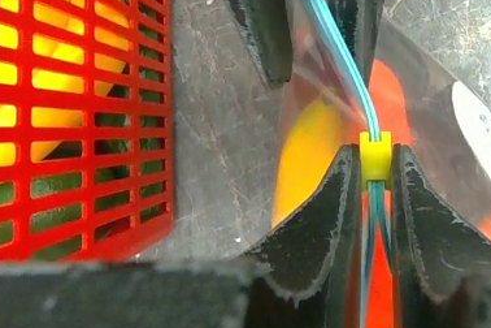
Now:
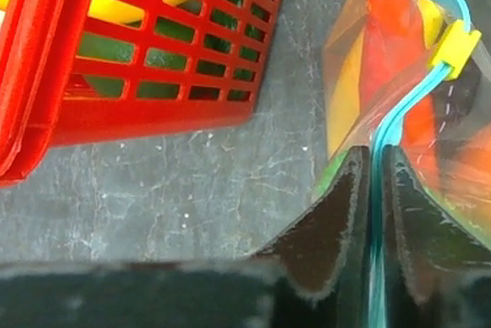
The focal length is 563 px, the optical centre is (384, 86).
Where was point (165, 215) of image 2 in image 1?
out of view
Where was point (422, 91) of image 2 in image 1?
moved
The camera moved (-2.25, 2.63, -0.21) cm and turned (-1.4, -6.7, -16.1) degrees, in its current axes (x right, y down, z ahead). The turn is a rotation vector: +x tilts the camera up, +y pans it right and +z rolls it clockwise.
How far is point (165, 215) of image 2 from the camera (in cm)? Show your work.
Same point in image 1: out of view, so can't triangulate
Estimated depth ~ 41.5 cm
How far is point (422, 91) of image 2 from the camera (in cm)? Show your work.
Same point in image 1: it moved, so can't triangulate
Estimated depth ~ 14.4 cm
